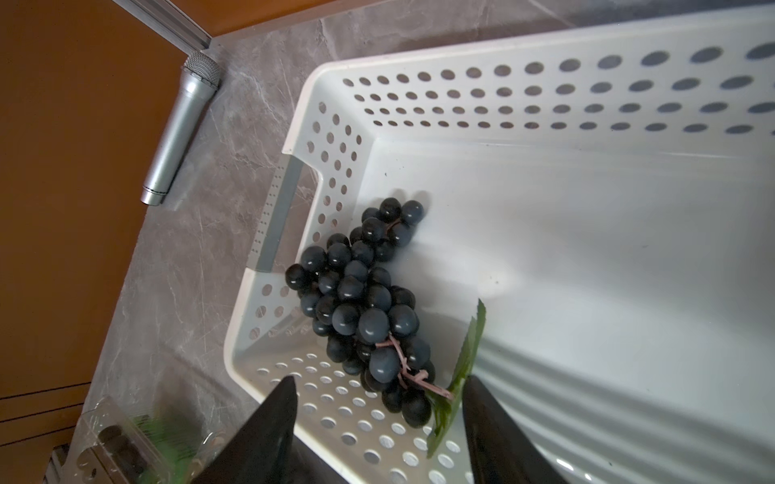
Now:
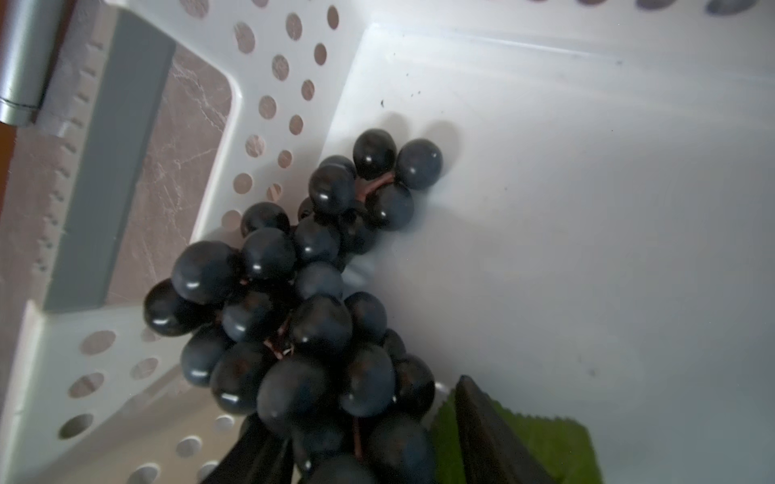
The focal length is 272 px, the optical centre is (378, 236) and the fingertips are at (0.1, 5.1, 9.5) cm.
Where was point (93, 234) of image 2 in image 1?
[272, 238]
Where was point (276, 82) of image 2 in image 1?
[335, 171]
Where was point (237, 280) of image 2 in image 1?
[324, 266]
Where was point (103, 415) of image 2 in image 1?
[263, 332]
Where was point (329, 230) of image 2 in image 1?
[368, 246]
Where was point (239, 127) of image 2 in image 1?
[321, 192]
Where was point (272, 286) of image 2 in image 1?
[339, 269]
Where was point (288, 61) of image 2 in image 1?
[340, 162]
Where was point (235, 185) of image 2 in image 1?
[318, 219]
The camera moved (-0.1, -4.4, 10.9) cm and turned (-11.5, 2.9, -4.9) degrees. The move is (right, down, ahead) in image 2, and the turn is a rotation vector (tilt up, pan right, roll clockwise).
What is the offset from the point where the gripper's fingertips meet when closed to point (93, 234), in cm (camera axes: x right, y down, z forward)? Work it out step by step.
In image 1: (272, 238)
Lens distortion: small
Corrected for the turn = (272, 238) rotated by (11.5, -2.9, 4.9) degrees = (256, 172)
Parallax in x = 256 - 93 = 163 px
Pixels from centre = 256 - 378 = -122 px
Depth = (focal length · move right - pixels from centre · move ahead) / parallax = (272 · (-0.1) - (-122) · 10.9) / 163 = (-27.2 - (-1329.8)) / 163 = 1302.6 / 163 = 8.0 cm
Right of the camera = (x - centre x) · depth / focal length = (93 - 378) · 8.0 / 272 = -8.4 cm
Down from the camera = (y - centre y) · depth / focal length = (234 - 236) · 8.0 / 272 = -0.1 cm
From the fingertips = (right, down, depth) - fingertips = (-8.4, -0.1, 8.0) - (0.1, 5.1, 9.5) = (-8.5, -5.2, -1.5) cm
Between the fingers? no
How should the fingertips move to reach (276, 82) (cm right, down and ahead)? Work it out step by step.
In image 1: (335, 171)
Lens distortion: small
Corrected for the turn = (335, 171) rotated by (11.5, -2.9, 4.9) degrees = (326, 104)
Parallax in x = 326 - 276 = 50 px
Pixels from centre = 326 - 378 = -52 px
Depth = (focal length · move right - pixels from centre · move ahead) / parallax = (272 · (-0.1) - (-52) · 10.9) / 50 = (-27.2 - (-566.8)) / 50 = 539.6 / 50 = 10.8 cm
Right of the camera ≈ -4.1 cm
Down from the camera ≈ -5.7 cm
From the fingertips = (right, down, depth) - fingertips = (-4.1, -5.7, 10.8) - (0.1, 5.1, 9.5) = (-4.2, -10.8, 1.3) cm
Between the fingers? no
